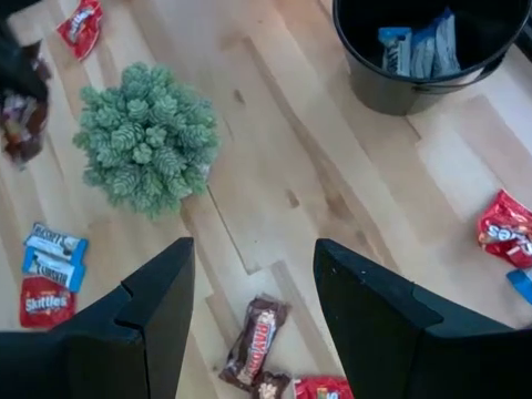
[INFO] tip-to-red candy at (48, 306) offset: 24.2 cm to the left, 23.5 cm down, 28.1 cm forward
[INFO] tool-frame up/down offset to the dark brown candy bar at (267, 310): 18.4 cm down
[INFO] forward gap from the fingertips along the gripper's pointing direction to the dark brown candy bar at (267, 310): 21.0 cm
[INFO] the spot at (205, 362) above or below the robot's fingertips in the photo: below
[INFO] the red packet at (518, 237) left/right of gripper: right
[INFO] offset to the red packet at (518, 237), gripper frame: 25.4 cm to the right, 9.4 cm down, 19.8 cm forward
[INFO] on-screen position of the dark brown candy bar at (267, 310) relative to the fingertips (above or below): below
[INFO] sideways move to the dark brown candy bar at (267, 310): 2.8 cm to the right
